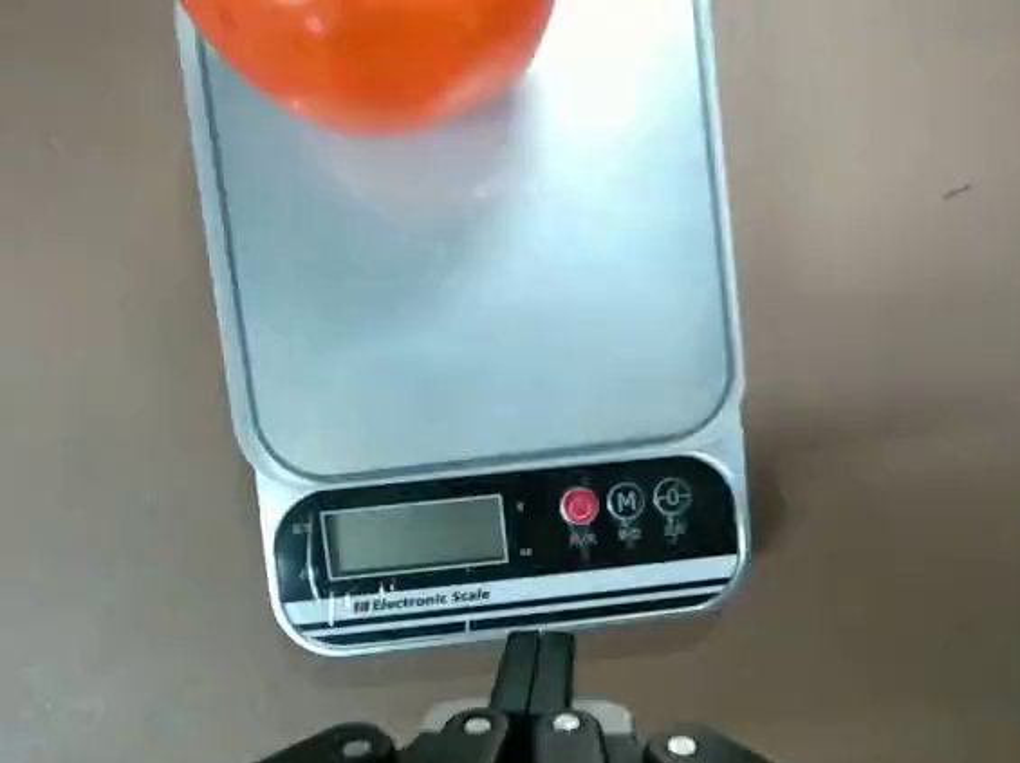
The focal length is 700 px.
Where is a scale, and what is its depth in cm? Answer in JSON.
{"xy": [473, 361], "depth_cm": 19.7}
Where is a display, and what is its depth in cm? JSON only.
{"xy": [414, 538], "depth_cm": 21.3}
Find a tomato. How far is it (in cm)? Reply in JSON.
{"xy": [389, 38], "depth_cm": 13.5}
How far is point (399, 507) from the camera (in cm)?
21.2
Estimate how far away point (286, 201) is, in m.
0.189
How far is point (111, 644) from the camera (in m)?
0.228
